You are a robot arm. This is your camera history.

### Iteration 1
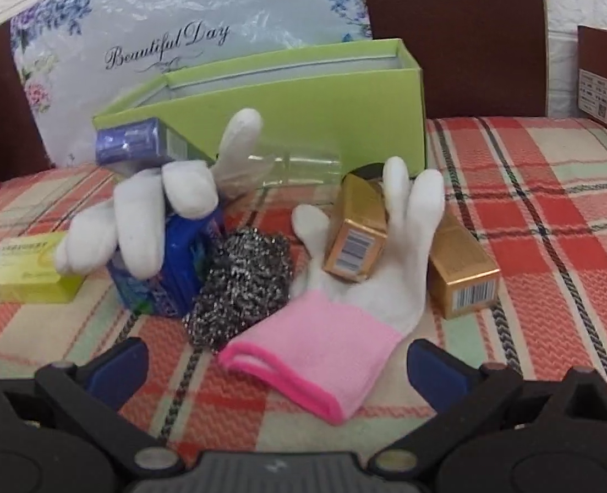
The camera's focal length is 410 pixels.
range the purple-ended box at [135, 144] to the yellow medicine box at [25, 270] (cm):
16
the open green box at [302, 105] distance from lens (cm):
29
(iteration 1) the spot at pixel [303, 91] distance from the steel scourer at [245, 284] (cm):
16
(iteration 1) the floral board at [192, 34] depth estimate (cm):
42

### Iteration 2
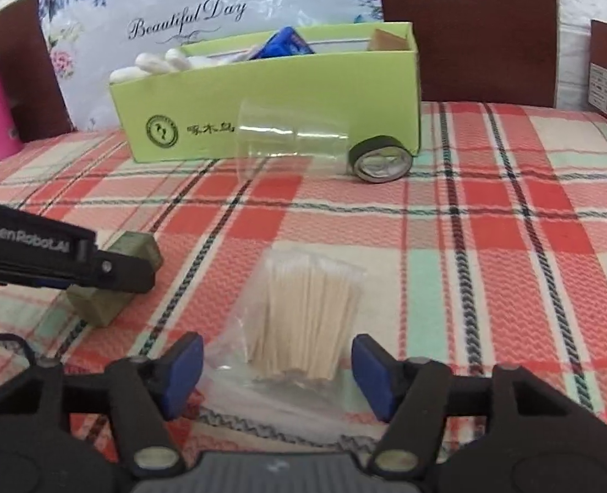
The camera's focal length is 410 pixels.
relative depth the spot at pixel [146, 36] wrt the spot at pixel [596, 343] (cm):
30
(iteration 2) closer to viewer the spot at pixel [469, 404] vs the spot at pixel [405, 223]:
spot at pixel [469, 404]
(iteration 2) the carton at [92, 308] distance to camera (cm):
19
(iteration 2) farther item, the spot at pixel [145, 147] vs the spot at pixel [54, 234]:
spot at pixel [145, 147]
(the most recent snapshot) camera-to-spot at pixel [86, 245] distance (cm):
14
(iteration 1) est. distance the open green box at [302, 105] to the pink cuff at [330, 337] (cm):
18
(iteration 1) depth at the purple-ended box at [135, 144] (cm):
19
